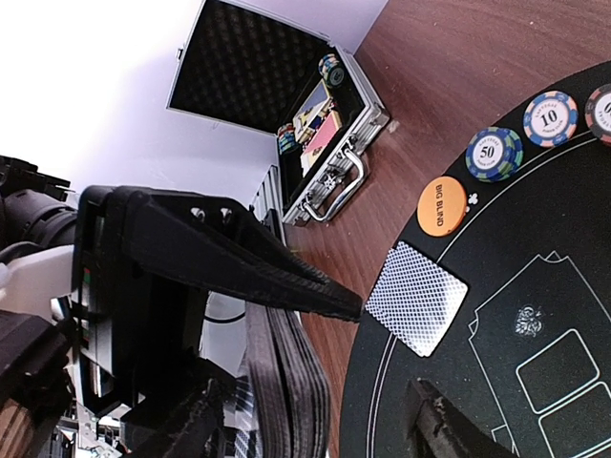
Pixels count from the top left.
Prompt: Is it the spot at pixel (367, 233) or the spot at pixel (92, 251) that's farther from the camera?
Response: The spot at pixel (367, 233) sits farther back.

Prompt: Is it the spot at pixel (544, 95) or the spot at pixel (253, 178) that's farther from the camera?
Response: The spot at pixel (253, 178) sits farther back.

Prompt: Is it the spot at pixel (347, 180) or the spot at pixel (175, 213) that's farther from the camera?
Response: The spot at pixel (347, 180) sits farther back.

